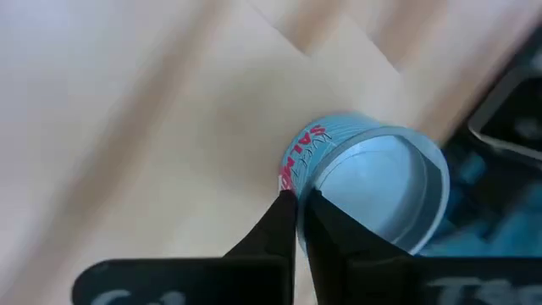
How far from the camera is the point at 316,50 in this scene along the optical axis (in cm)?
11.0

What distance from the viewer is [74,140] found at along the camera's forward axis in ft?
0.299

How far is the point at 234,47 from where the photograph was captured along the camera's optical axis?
0.326 ft

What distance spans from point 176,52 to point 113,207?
61mm

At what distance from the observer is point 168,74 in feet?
0.311

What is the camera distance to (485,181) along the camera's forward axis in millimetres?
137

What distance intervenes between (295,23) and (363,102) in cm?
4.7

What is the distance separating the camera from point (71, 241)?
100 mm

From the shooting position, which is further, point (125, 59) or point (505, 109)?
point (505, 109)

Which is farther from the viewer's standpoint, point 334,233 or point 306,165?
point 306,165

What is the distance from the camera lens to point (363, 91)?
123 mm

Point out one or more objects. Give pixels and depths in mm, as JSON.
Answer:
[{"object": "blue can", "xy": [372, 183], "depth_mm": 121}]

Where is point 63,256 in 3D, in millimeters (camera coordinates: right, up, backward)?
(-78, -38, -101)

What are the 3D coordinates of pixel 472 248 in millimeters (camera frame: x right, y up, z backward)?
(97, -46, -133)

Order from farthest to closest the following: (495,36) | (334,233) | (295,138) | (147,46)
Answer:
(495,36) > (295,138) > (147,46) > (334,233)

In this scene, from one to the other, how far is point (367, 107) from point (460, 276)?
3.97 inches

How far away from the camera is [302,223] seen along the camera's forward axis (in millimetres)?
93

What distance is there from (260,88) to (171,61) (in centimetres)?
3.3
